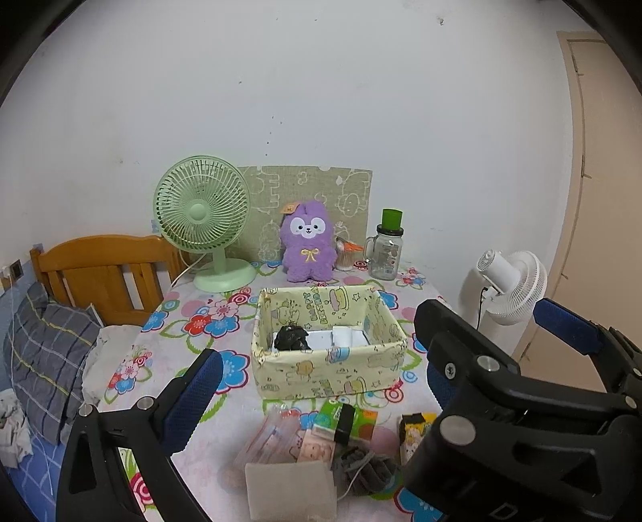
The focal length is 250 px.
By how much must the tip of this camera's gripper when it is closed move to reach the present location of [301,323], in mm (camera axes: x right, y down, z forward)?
(-38, 40, 295)

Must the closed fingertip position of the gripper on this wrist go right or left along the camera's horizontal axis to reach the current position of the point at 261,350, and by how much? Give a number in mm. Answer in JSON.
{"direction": "left", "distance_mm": 71}

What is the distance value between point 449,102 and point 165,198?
840 mm

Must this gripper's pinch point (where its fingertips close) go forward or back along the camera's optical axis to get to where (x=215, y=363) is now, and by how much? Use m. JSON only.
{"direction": "back", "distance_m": 0.028}

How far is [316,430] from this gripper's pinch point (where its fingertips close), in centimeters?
19.3

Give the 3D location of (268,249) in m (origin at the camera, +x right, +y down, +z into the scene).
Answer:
(-0.167, -0.094, 0.728)

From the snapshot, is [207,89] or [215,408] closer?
[215,408]

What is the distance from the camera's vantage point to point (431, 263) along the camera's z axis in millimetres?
818

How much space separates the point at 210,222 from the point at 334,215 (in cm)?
37.2

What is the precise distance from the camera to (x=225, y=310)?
502 mm

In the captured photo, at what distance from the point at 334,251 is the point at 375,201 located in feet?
0.692

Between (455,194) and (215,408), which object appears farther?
(455,194)

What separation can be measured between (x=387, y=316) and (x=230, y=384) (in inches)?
10.20

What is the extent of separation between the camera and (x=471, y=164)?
662mm

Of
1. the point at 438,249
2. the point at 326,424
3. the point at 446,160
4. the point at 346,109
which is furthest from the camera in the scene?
the point at 438,249

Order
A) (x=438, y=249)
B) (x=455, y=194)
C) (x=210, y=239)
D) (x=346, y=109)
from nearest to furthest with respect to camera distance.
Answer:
1. (x=210, y=239)
2. (x=346, y=109)
3. (x=455, y=194)
4. (x=438, y=249)

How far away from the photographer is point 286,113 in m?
0.552

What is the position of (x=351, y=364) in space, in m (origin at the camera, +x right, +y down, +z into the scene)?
(0.035, 0.104, 0.293)

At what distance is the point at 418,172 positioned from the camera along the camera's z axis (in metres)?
0.670

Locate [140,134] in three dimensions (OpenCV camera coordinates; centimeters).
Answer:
(-55.2, -43.9, 49.1)

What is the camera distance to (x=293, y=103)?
0.540 metres

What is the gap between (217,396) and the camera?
309mm

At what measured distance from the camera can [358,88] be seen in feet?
1.750

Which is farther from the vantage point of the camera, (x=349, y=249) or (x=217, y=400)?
(x=349, y=249)

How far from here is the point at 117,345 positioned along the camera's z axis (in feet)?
1.497

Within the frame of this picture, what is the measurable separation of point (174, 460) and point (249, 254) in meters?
0.608

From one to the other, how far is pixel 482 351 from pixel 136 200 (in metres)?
0.865
